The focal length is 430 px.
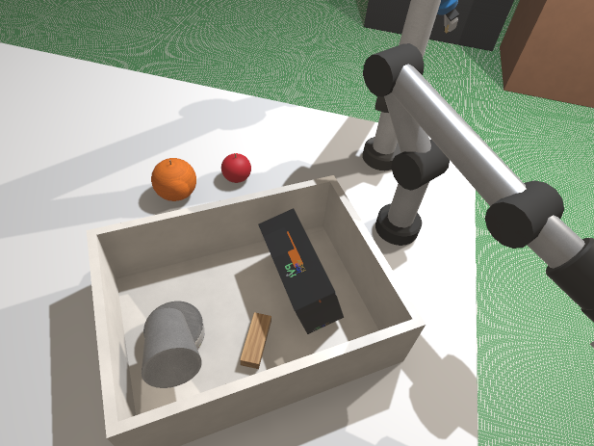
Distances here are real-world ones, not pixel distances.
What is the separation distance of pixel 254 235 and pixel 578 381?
115.4cm

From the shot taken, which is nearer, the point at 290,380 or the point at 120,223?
the point at 290,380

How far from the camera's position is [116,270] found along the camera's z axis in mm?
707

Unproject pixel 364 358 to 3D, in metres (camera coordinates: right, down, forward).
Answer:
(0.091, 0.183, 0.583)

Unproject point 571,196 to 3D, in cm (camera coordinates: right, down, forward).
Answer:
(116.3, -11.0, 182.6)

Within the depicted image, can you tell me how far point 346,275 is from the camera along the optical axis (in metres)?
0.756

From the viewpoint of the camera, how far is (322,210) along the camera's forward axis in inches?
31.09

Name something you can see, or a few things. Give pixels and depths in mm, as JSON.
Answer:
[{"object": "block", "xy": [255, 341], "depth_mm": 646}, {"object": "cup", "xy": [165, 338], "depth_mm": 546}, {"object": "box", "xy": [300, 272], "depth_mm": 635}]

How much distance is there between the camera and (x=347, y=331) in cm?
68.6

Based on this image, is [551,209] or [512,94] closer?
[551,209]

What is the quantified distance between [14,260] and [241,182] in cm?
42.1

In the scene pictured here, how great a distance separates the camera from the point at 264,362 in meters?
0.645

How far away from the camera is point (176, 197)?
81.3cm

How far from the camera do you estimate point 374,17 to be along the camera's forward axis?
2664mm

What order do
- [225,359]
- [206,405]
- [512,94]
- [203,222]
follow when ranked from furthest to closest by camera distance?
[512,94] → [203,222] → [225,359] → [206,405]

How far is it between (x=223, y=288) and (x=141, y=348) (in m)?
0.155

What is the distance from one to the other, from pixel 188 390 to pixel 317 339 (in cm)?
20.3

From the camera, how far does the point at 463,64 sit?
2.504 metres
